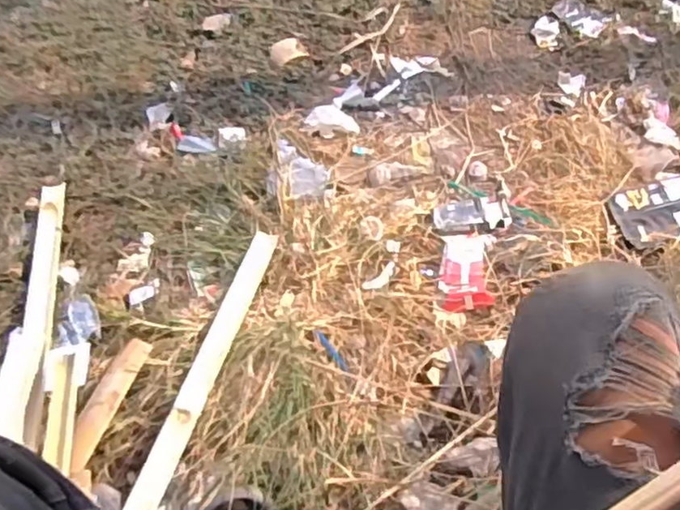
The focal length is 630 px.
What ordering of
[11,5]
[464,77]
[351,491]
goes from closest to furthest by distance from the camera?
[351,491] → [464,77] → [11,5]

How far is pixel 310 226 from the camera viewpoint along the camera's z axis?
3.323ft

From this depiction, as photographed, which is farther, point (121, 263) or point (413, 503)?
point (121, 263)

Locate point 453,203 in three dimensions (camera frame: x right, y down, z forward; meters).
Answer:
(0.193, -0.087, 1.039)

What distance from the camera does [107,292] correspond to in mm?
989

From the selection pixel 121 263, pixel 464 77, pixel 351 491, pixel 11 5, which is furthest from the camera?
pixel 11 5

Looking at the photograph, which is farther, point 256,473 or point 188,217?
point 188,217

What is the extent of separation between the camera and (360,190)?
1069mm

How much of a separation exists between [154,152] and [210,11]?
380mm

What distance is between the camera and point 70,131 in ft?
3.92

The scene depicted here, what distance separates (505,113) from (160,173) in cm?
63.0

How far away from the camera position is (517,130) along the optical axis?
1130 millimetres

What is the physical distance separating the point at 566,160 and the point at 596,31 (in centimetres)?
36.8

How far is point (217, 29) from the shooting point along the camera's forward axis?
51.48 inches

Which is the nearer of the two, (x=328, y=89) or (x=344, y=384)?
(x=344, y=384)

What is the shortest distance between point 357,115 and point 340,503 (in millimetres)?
690

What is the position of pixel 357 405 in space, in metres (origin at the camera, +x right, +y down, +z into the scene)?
(0.027, 0.203, 0.856)

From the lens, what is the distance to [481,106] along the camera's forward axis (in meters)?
1.16

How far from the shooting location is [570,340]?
34.9 cm

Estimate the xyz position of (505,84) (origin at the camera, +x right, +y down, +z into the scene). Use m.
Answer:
(0.328, -0.338, 1.195)

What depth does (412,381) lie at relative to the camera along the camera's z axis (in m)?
0.88

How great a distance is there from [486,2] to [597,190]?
21.16 inches

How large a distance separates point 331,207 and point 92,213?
385 mm
